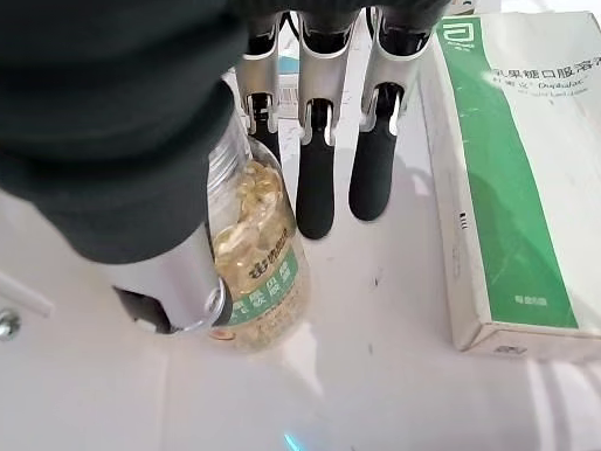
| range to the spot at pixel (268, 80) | 4 inches |
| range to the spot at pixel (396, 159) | 7 inches |
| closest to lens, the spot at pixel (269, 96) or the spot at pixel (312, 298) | the spot at pixel (269, 96) |
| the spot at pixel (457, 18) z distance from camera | 7 inches |
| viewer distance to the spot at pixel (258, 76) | 4 inches |
